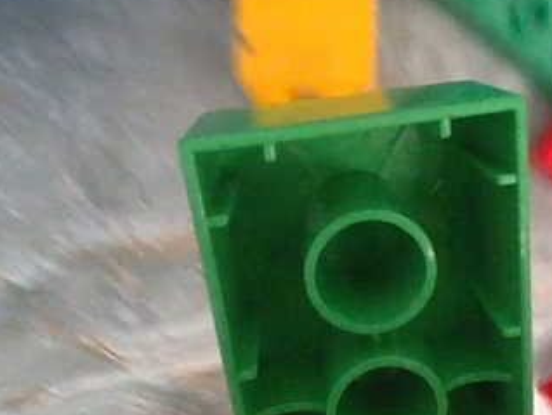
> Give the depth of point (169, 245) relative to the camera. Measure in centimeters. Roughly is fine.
Close to 20 cm.
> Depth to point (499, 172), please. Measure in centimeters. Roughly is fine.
It's roughly 7 cm from the lens.
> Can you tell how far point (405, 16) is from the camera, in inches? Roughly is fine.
Maybe 7 in.
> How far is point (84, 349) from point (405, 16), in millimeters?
It comes to 129 mm.
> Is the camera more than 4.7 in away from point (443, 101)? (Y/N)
N
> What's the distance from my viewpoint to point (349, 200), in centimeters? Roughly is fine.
7 cm or so.
